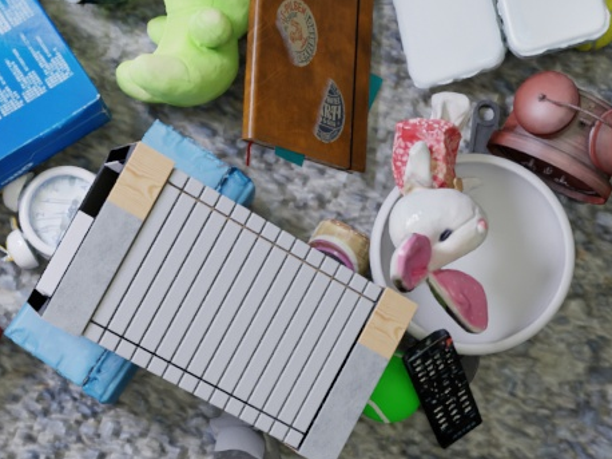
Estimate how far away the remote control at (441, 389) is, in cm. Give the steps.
Edge pixels: (409, 338), (448, 447)
Real span across the view ≈ 10.1 cm
Apparent span = √((448 − 409)² + (447 − 338)²) = 116 px
Focal length ≈ 1230 px
Distance from the camera = focal length × real span ÷ apparent span = 1230 × 10.1 ÷ 116 = 107.1 cm
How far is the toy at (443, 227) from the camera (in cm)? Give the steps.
Edge pixels: (461, 93), (461, 328)
Real span across the view ≈ 19.3 cm
Apparent span = 328 − 93 = 235 px
Distance from the camera = focal length × real span ÷ apparent span = 1230 × 19.3 ÷ 235 = 101.0 cm
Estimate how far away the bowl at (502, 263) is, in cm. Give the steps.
Edge pixels: (368, 254), (575, 254)
Real span across the view ≈ 18.3 cm
Apparent span = 575 − 368 = 207 px
Distance from the camera = focal length × real span ÷ apparent span = 1230 × 18.3 ÷ 207 = 108.7 cm
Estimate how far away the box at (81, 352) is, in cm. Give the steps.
Edge pixels: (212, 153), (55, 371)
Real span across the view ≈ 23.4 cm
Apparent span = √((212 − 55)² + (371 − 153)²) = 269 px
Distance from the camera = focal length × real span ÷ apparent span = 1230 × 23.4 ÷ 269 = 107.0 cm
